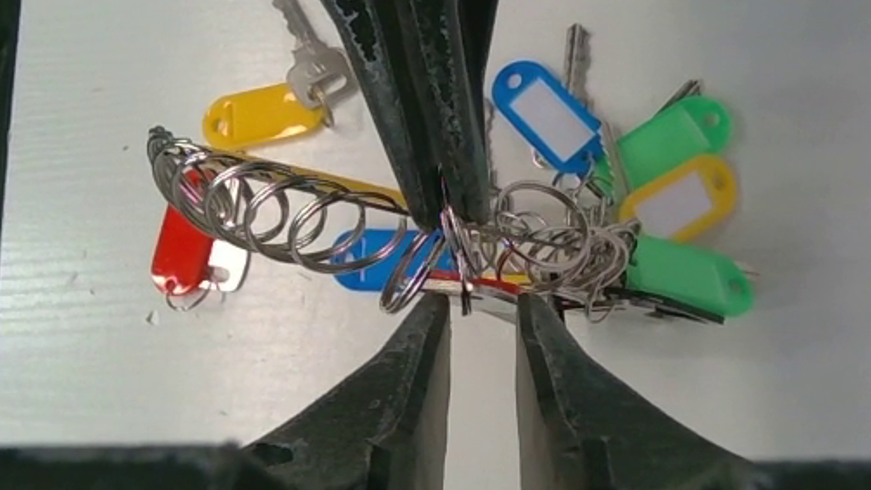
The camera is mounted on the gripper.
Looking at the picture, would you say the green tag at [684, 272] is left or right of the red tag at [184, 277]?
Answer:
Right.
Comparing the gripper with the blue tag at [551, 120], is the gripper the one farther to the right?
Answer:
No.
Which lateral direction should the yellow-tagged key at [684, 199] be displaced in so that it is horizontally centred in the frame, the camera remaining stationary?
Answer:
Left.
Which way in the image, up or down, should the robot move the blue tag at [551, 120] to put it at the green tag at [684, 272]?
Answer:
Down.
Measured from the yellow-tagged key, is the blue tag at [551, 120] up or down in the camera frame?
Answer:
Up.
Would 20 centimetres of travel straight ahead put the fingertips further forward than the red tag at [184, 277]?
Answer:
Yes.
